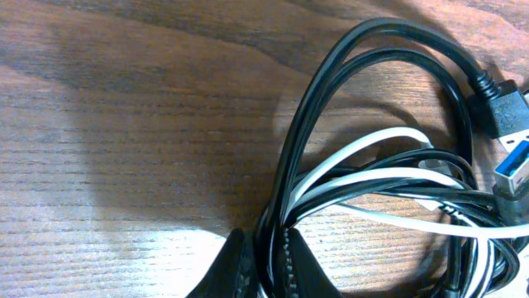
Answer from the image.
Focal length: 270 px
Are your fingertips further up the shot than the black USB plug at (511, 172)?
no
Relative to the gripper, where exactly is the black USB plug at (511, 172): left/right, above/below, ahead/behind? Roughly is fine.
3 inches to the right; 1 inch up; 0 inches forward
